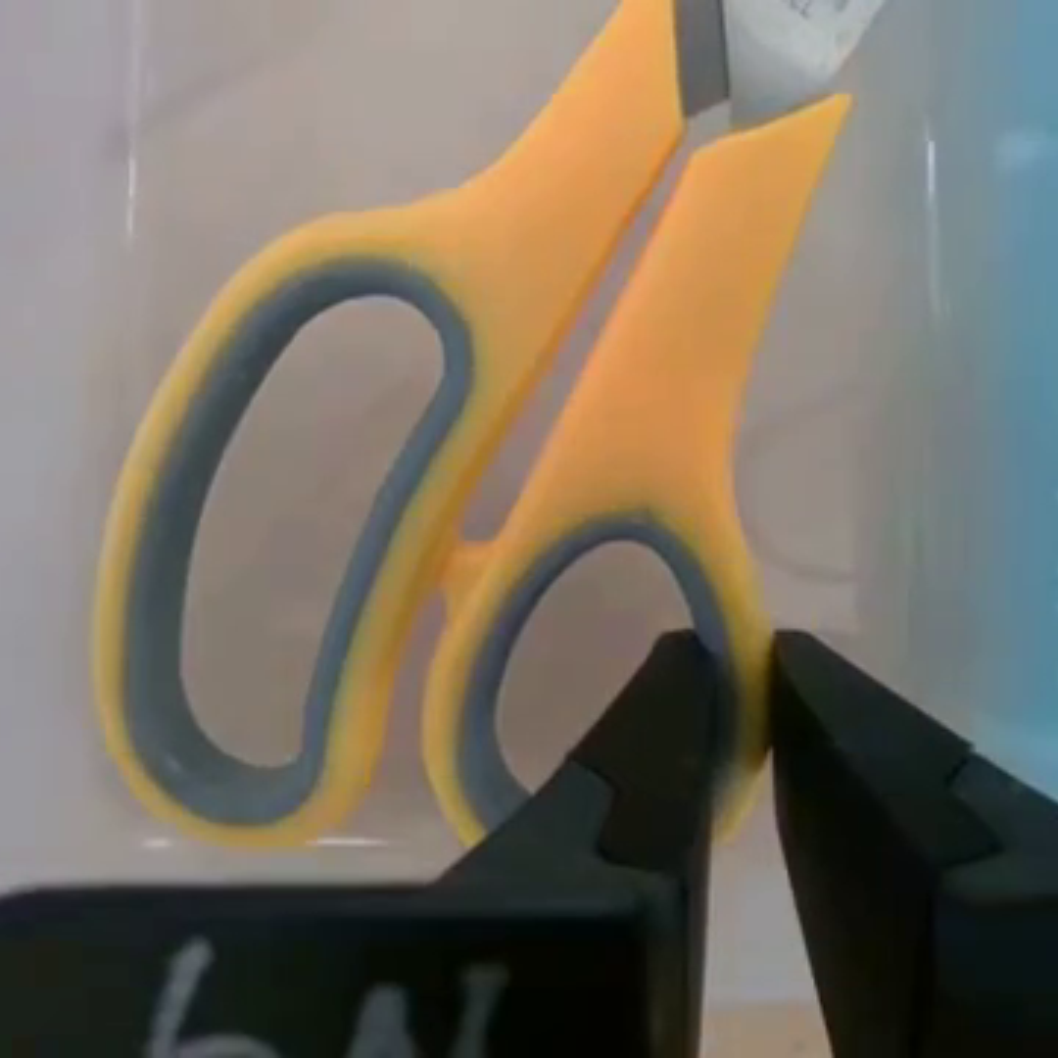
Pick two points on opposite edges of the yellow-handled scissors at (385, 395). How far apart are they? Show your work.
True size ≈ 5.9 cm
Endpoints: (173, 363), (731, 449)
Size in pixels = √((731 − 173)² + (449 − 363)²) = 565 px
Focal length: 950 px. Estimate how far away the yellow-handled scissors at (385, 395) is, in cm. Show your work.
Distance = focal length × true size ÷ size in pixels = 950 × 5.9 ÷ 565 = 9.9 cm
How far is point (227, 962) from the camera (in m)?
0.034
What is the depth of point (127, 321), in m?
0.126
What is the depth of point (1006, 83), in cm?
15.1
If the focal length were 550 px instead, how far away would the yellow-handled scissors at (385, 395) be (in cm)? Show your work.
Distance = focal length × true size ÷ size in pixels = 550 × 5.9 ÷ 565 = 5.7 cm
